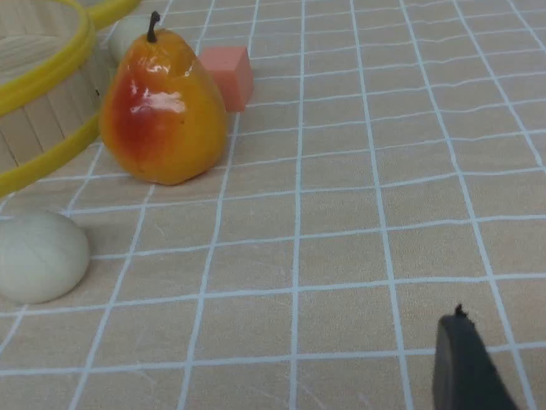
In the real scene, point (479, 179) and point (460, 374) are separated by 25.0 centimetres, point to point.
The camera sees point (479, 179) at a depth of 31.8 centimetres.
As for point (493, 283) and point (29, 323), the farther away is point (29, 323).
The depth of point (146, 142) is 34.0 centimetres.
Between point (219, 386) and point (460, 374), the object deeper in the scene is point (219, 386).
